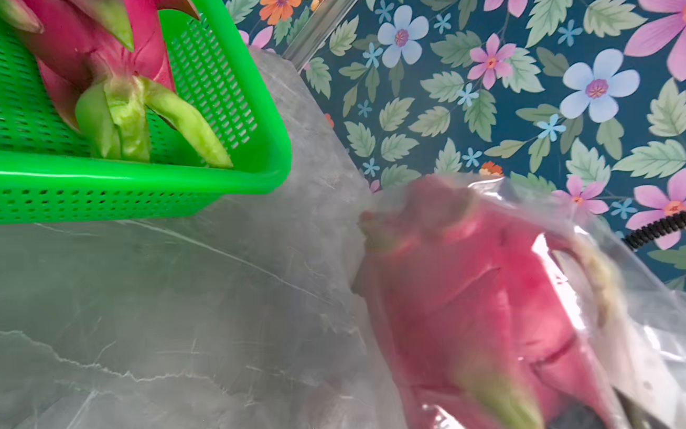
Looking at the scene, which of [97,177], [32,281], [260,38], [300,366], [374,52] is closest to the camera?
[97,177]

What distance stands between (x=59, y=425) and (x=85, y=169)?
0.13 meters

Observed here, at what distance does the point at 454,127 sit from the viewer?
0.65m

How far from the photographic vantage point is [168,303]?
0.834 feet

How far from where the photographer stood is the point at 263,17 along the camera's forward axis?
1.973 ft

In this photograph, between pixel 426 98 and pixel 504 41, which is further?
pixel 426 98

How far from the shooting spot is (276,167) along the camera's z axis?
29.1cm

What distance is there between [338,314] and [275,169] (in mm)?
186

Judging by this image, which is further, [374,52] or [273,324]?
[374,52]

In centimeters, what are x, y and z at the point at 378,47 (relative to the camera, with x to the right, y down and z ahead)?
(6.2, -28.1, 67.9)

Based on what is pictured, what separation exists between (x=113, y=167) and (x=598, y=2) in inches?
25.16

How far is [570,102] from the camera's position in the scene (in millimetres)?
566

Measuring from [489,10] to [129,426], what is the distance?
67.5 cm

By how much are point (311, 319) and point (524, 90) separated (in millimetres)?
483

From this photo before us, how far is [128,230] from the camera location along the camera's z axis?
0.863ft

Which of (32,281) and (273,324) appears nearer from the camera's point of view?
(32,281)

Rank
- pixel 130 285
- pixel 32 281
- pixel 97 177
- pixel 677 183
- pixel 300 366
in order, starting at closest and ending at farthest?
1. pixel 97 177
2. pixel 32 281
3. pixel 130 285
4. pixel 300 366
5. pixel 677 183

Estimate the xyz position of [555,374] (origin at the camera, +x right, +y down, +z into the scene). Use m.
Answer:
(0.086, 0.062, 0.143)

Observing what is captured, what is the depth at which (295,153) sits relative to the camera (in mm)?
518

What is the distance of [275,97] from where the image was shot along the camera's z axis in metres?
0.56

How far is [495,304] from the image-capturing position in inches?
5.63

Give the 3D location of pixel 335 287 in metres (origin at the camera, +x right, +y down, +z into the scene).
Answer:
(-0.010, 0.084, 0.424)

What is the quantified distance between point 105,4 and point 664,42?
64.7cm
